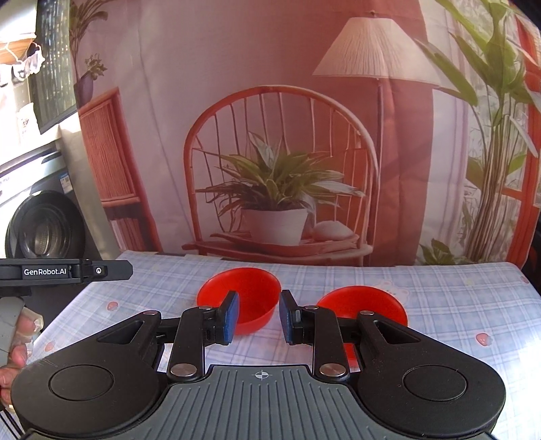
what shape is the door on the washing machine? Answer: The washer door is round.
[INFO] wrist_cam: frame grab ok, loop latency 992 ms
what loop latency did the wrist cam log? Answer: It logged a loop latency of 992 ms.
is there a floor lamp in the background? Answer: Yes, there's one.
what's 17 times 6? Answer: 17 times 6 is 102.
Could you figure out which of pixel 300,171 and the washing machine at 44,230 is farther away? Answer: washing machine at 44,230
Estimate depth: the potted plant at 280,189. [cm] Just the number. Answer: 51.0
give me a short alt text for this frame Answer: Black gripper over a patterned tabletop with red-orange containers, in front of a scene with a chair, plants and a lamp.
